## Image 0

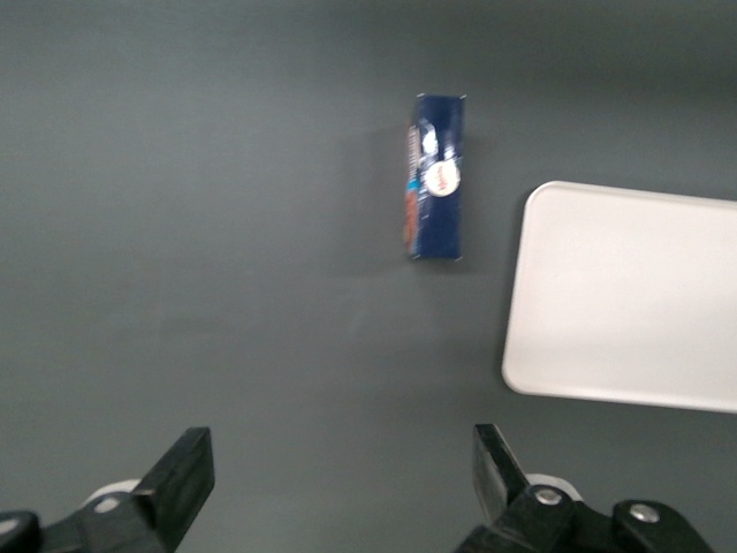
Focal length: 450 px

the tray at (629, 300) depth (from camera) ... 55.8 cm
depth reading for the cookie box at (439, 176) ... 46.6 cm
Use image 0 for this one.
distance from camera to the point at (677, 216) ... 53.8 cm
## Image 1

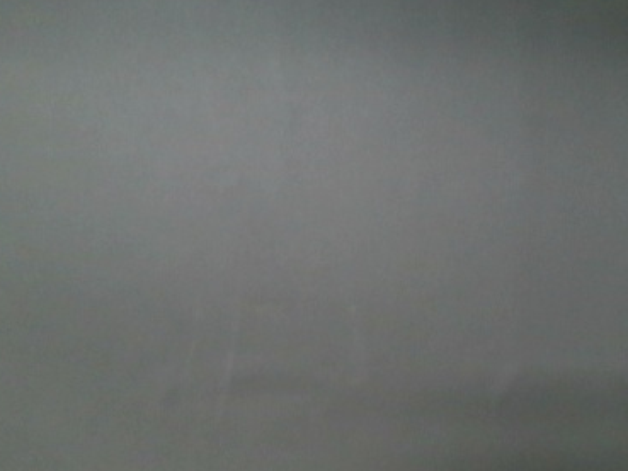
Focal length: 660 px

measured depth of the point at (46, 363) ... 57.5 cm
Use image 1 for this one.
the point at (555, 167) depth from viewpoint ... 50.8 cm
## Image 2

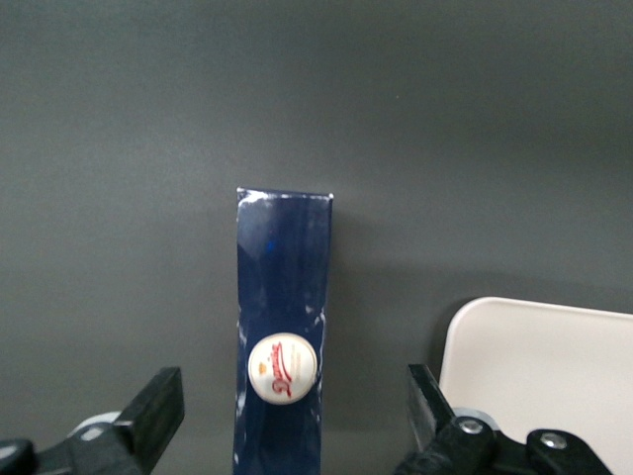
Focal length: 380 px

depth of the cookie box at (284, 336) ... 17.7 cm
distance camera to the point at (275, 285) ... 17.9 cm
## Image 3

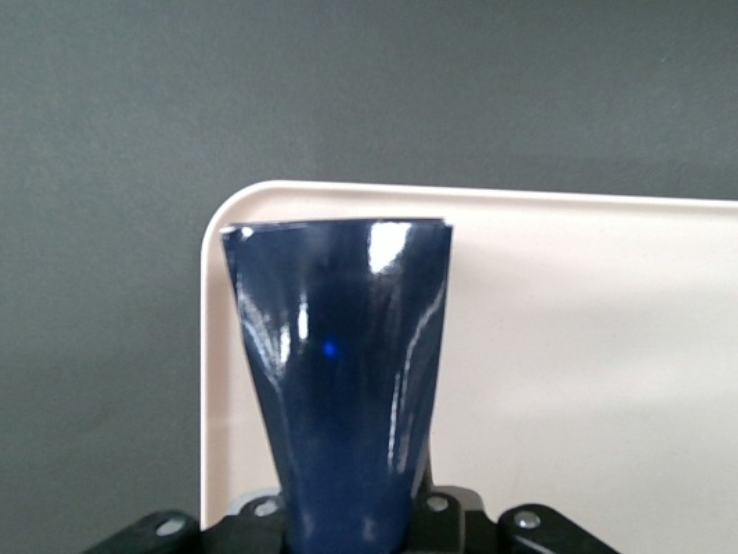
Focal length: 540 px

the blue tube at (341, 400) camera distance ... 11.2 cm
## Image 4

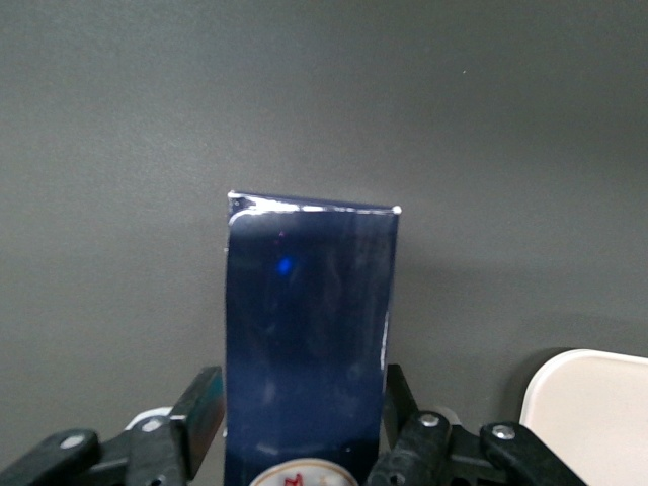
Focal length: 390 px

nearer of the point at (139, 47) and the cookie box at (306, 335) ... the cookie box at (306, 335)
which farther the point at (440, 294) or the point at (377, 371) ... the point at (440, 294)
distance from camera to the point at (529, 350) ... 22.7 cm
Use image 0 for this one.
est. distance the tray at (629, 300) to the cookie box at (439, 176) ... 30.0 cm
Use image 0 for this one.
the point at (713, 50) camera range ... 51.4 cm
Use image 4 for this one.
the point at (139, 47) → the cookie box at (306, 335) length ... 18.8 cm
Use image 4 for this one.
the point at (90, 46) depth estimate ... 20.3 cm
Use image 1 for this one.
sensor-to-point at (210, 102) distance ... 54.7 cm
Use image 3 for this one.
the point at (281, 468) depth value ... 11.4 cm
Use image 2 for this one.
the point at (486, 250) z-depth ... 29.7 cm
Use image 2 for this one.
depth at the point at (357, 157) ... 28.6 cm
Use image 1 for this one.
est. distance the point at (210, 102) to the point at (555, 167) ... 27.8 cm
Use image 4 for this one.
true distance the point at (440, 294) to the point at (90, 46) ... 22.9 cm
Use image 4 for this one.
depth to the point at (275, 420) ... 10.6 cm
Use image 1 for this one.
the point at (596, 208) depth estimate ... 50.3 cm
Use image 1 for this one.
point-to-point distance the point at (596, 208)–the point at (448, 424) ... 21.2 cm
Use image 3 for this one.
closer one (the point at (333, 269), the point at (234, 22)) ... the point at (333, 269)
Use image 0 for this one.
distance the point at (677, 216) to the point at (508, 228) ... 20.8 cm
